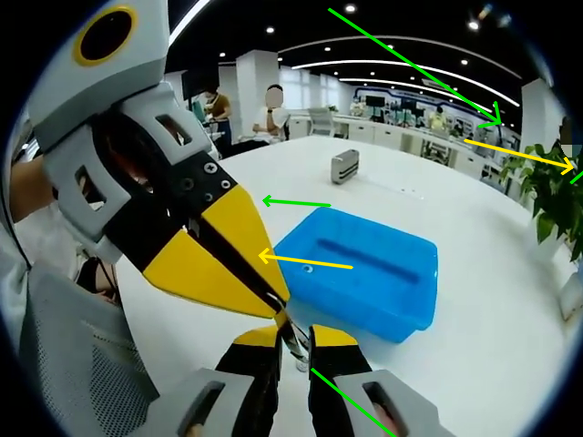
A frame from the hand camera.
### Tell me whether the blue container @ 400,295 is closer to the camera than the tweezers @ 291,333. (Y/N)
N

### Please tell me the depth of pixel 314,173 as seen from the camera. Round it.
52 centimetres

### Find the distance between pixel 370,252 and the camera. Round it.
25 centimetres

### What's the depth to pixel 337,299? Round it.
16 centimetres

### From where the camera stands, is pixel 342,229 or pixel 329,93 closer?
pixel 342,229

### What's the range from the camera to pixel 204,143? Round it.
7 centimetres

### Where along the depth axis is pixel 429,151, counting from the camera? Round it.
341 centimetres

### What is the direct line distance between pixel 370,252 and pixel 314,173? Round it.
34 centimetres

